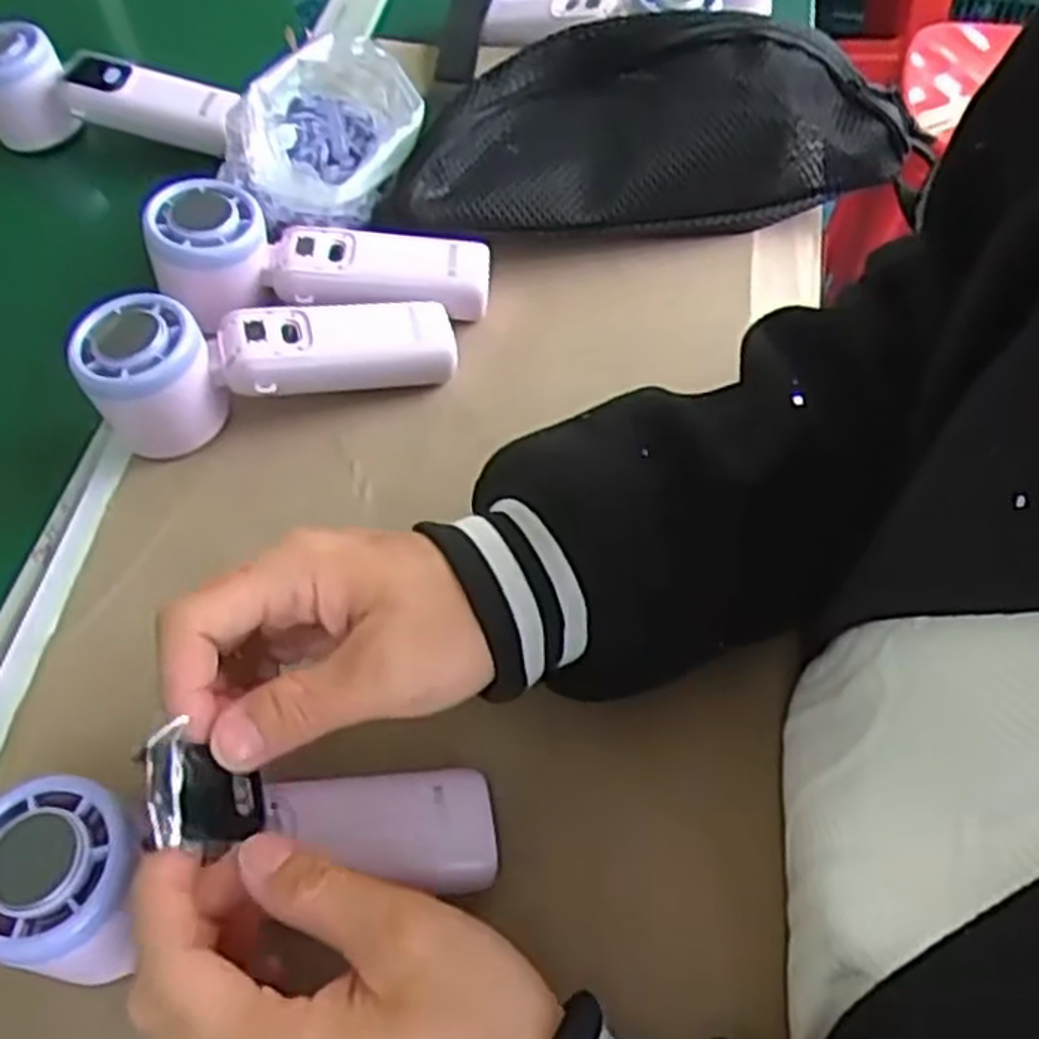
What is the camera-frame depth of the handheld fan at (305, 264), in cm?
48.6
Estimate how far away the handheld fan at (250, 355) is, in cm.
45.7
